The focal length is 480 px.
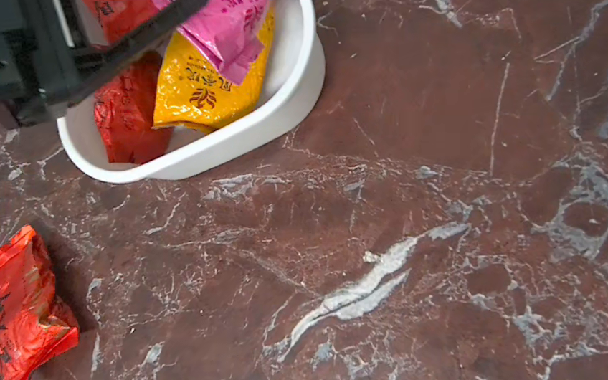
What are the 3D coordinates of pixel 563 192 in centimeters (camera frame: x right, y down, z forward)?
(13.4, 0.0, 25.4)

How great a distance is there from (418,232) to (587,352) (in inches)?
3.70

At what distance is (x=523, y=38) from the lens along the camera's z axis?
27.0 cm

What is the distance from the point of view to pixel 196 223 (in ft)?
1.044

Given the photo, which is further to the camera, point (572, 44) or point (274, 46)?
point (274, 46)

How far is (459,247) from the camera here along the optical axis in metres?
0.266

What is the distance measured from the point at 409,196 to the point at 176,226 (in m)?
0.153

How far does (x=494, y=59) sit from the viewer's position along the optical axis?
0.273 meters

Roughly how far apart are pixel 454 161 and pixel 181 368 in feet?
0.660

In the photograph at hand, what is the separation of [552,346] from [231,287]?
17.7 centimetres

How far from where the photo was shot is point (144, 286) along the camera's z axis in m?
0.324

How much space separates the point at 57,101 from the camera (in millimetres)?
186

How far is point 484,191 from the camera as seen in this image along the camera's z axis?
0.266 meters

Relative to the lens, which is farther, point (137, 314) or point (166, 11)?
point (137, 314)

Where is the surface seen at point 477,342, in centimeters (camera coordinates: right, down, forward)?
(8.9, 7.2, 25.8)

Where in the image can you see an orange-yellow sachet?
(208,86)

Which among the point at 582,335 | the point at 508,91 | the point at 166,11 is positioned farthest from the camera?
the point at 508,91

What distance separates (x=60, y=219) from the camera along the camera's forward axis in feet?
1.165
